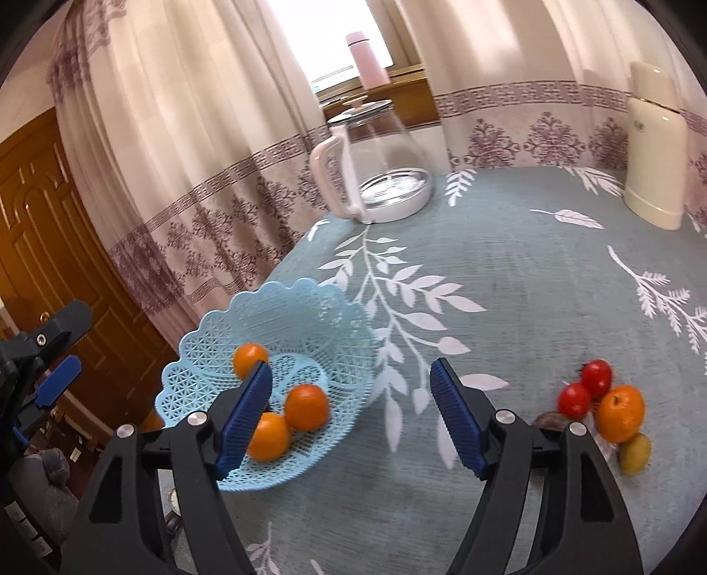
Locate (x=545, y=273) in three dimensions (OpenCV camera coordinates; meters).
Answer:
(0.204, -0.020, 0.233)

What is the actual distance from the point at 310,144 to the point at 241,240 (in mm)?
386

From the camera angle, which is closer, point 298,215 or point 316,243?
point 316,243

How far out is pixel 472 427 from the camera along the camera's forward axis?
0.233 ft

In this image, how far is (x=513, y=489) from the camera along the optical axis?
4.3cm

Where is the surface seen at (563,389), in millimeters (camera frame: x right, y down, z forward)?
(148, 68, 138)

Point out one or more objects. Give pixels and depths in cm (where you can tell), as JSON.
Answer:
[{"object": "cream flask", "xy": [656, 150]}, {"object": "dark fruit", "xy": [550, 419], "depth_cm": 12.5}, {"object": "small yellow fruit", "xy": [635, 452]}, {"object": "light blue lattice basket", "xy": [309, 318], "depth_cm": 28.2}, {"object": "pink handle", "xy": [321, 169], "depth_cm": 36.3}]

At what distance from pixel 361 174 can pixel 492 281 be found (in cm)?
26.9

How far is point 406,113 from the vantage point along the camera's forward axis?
1.675 ft

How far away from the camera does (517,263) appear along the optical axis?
25.9 centimetres

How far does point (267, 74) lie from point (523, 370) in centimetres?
71.8

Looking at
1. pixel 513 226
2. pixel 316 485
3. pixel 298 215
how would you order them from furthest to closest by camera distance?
pixel 298 215 → pixel 513 226 → pixel 316 485

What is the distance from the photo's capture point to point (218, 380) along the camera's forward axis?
25.7cm

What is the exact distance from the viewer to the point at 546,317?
0.200 m

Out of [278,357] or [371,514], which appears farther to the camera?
[278,357]

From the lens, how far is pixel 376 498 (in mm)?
145

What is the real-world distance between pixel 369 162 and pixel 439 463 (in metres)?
0.410

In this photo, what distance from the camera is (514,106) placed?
386 millimetres
